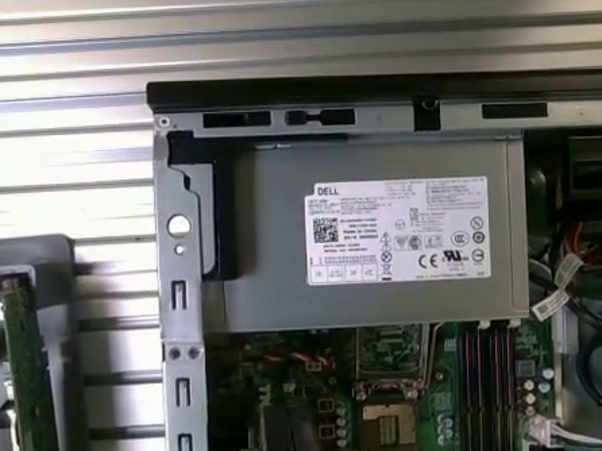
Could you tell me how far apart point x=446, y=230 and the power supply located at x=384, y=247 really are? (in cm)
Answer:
2.7
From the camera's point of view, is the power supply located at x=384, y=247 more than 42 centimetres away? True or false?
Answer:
false
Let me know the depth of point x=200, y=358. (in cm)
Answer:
20.1
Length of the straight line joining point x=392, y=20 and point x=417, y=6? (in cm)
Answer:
2.1
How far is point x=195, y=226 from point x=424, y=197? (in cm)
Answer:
9.6
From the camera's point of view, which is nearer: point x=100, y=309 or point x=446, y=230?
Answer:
point x=446, y=230
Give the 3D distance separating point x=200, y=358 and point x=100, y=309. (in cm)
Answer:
19.0
